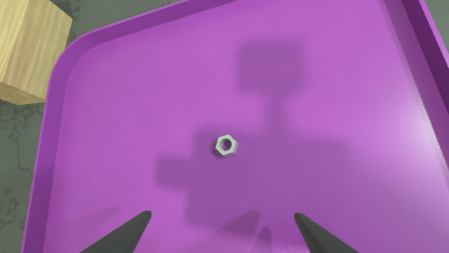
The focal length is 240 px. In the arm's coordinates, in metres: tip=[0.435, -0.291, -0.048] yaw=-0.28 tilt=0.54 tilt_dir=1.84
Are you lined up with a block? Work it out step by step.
Block: at (29, 48)
Where the gripper would land: (239, 212)
Offset right in the picture ~ -0.192 m
Offset up in the picture ~ 0.140 m
Picture right, in the arm's axes = (cos(yaw), sin(yaw)) = (cos(-0.28), sin(-0.28)) = (0.961, -0.276)
Picture up, in the arm's axes = (-sin(yaw), cos(yaw)) = (0.276, 0.961)
Move = offset right * picture right + offset up * picture up = -0.192 * (0.961, -0.276) + 0.140 * (0.276, 0.961) = (-0.146, 0.188) m
New position = tip + move = (0.435, -0.291) + (-0.146, 0.188) = (0.289, -0.103) m
Distance to move = sqrt((-0.146)**2 + 0.188**2) = 0.238 m
Lined up (within 0.02 m)? 0.238 >= 0.02, so no
